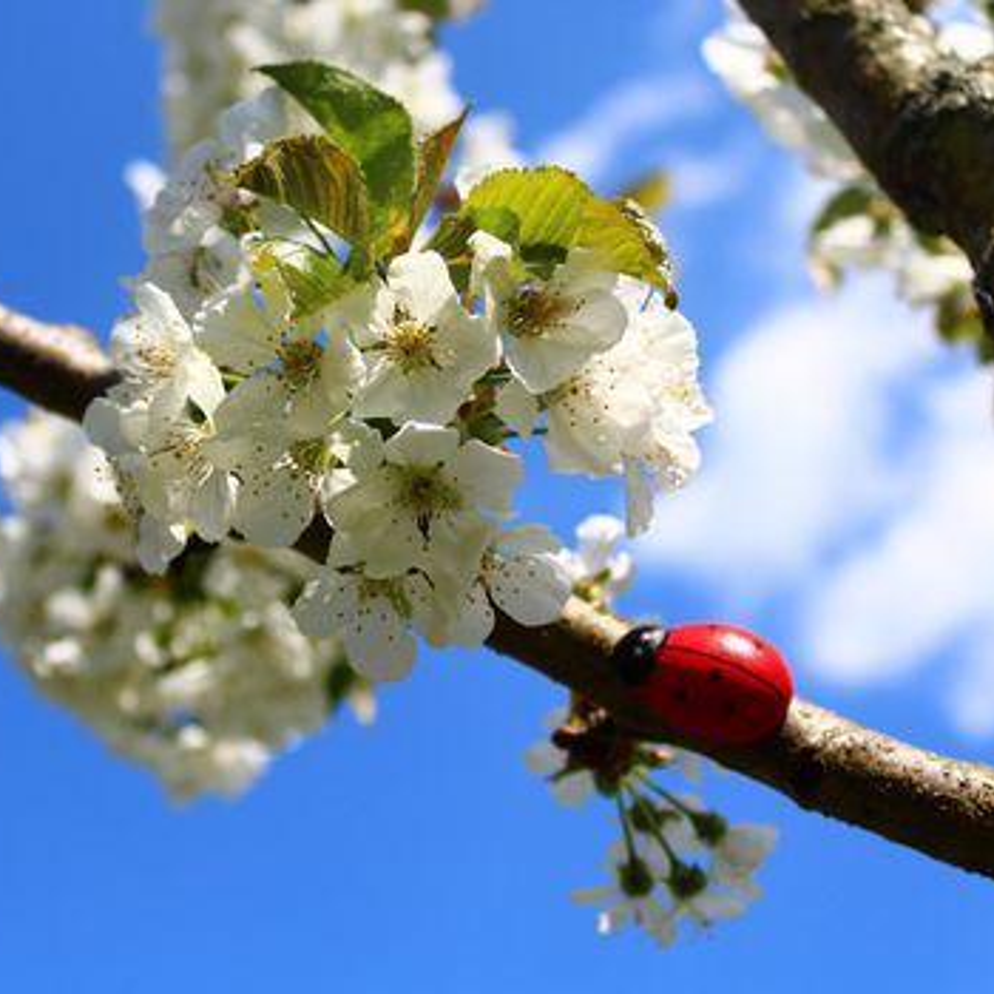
As the crow flies, the sunlit leaf at [359, 132] to the young green leaf at [558, 225] is 39 millimeters.
Measured from the camera, the young green leaf at [558, 225] is 363 millimeters away.
In this image, the depth of the cherry blossom cluster at [381, 404] is roughly 357 millimeters.
The segment joining the spot at pixel [433, 583] and the cherry blossom cluster at [381, 404] has a length of 33 millimeters.
The distance between the camera and the sunlit leaf at [359, 132] comes out to 378 millimeters.
In camera coordinates, the spot at pixel [484, 288] has a depth of 361 millimeters.
